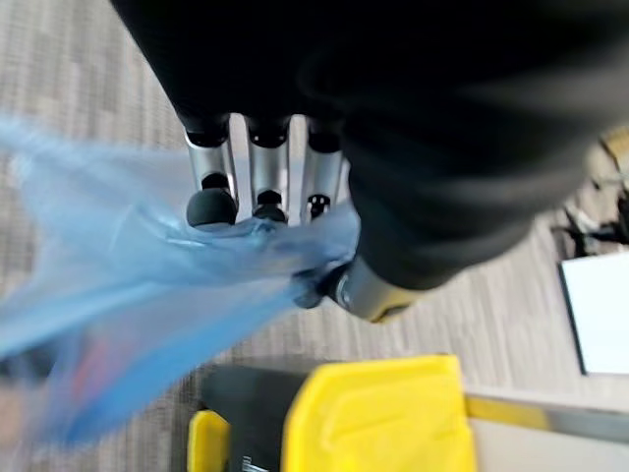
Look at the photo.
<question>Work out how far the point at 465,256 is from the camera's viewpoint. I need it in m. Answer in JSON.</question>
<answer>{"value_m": 0.065}</answer>
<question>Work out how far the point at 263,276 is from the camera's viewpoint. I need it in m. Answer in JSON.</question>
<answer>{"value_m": 0.114}</answer>
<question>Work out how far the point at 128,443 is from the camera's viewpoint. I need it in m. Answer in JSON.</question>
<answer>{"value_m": 0.557}</answer>
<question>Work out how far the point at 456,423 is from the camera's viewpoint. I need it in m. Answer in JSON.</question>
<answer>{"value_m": 0.484}</answer>
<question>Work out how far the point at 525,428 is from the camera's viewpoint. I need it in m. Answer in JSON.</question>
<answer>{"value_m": 0.474}</answer>
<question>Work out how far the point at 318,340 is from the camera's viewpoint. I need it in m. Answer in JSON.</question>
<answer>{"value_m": 0.866}</answer>
